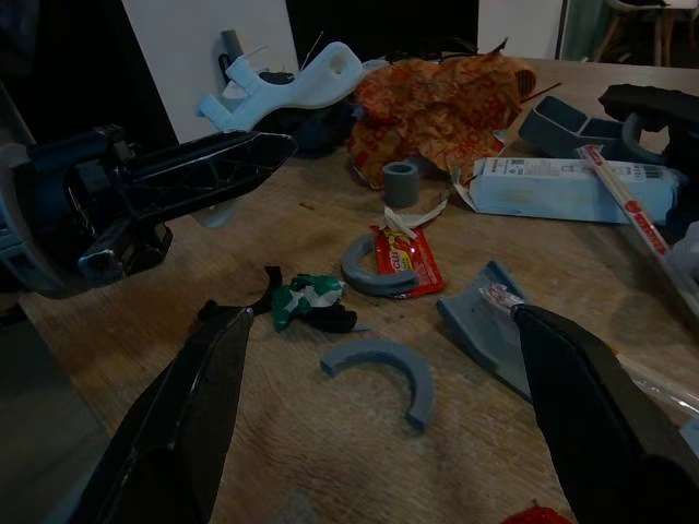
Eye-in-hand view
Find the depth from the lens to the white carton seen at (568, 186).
The camera is 12.1 inches from the white carton seen at (568, 186).
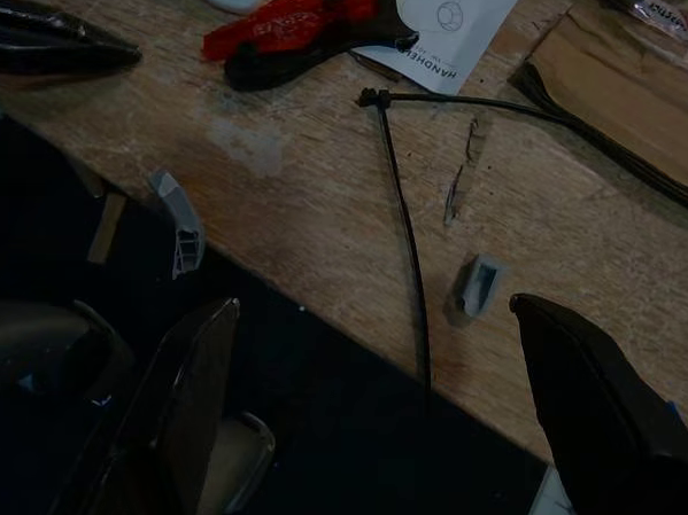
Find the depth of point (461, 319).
The camera is 5.9 inches from point (461, 319).
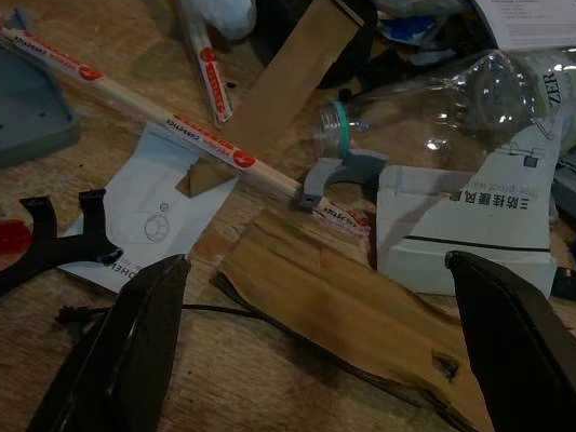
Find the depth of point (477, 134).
The camera is 8.6 inches from point (477, 134).
